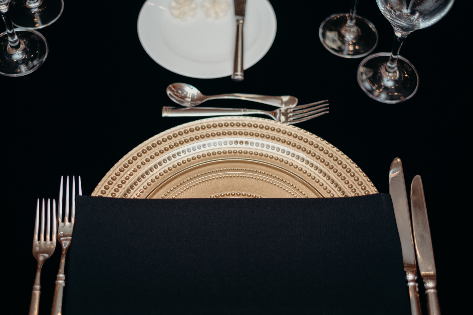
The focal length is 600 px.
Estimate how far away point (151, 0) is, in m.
0.739
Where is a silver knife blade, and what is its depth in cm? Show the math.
Pixel: (401, 211)
Endpoints: (394, 159), (410, 266)
Span in pixels = √((410 - 394)² + (266 - 159)²) = 108 px
Physical span ≈ 11.1 cm
Distance from the camera = focal length · physical span / span in pixels = 600 · 11.1 / 108 = 61.7 cm
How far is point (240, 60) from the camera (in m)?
0.708
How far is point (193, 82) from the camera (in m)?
0.716
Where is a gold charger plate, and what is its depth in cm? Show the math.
Pixel: (236, 163)
Endpoints: (103, 177), (354, 163)
Span in pixels = √((354 - 103)² + (177 - 163)²) = 251 px
Physical span ≈ 26.9 cm
Distance from the camera = focal length · physical span / span in pixels = 600 · 26.9 / 251 = 64.3 cm
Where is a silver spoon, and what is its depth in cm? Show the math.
Pixel: (198, 98)
Endpoints: (166, 92), (296, 102)
Span in pixels = √((296 - 166)² + (102 - 92)²) = 130 px
Physical span ≈ 15.2 cm
Distance from the camera = focal length · physical span / span in pixels = 600 · 15.2 / 130 = 70.2 cm
